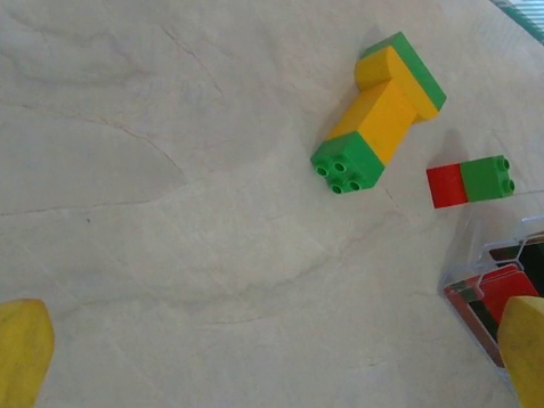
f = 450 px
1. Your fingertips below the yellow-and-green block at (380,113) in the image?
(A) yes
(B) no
(A) yes
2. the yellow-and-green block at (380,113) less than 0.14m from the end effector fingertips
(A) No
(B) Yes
(A) No
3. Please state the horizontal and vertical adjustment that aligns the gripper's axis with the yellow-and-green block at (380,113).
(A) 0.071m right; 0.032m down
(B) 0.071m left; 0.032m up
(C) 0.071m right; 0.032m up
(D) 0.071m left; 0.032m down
(A) 0.071m right; 0.032m down
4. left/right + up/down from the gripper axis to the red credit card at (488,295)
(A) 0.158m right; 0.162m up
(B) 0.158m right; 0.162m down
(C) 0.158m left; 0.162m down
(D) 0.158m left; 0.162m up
(B) 0.158m right; 0.162m down
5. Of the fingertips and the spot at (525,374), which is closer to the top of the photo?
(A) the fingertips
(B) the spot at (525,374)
(A) the fingertips
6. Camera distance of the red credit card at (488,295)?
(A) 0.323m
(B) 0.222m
(A) 0.323m
